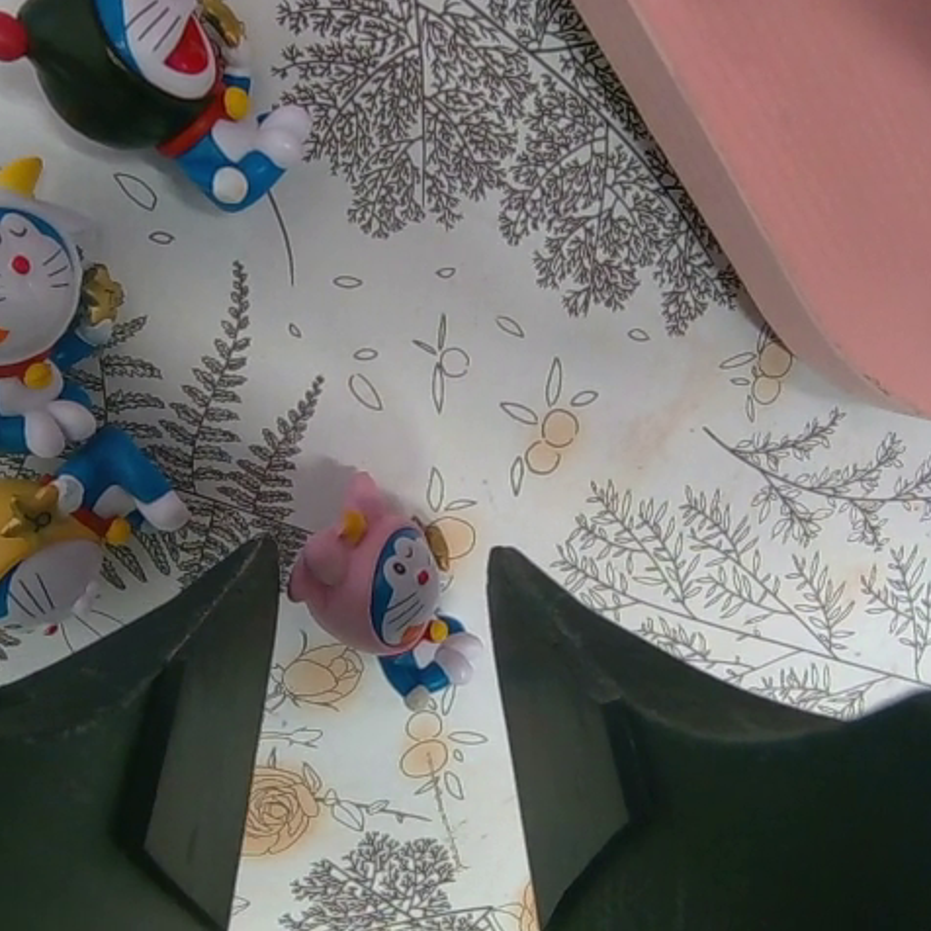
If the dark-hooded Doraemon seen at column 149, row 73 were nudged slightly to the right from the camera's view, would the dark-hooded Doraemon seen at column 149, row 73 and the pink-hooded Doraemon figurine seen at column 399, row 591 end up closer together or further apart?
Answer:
closer together
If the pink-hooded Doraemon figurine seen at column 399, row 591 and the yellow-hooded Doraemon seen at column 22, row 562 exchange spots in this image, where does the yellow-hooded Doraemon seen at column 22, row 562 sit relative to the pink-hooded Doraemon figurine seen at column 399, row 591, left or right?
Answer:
right
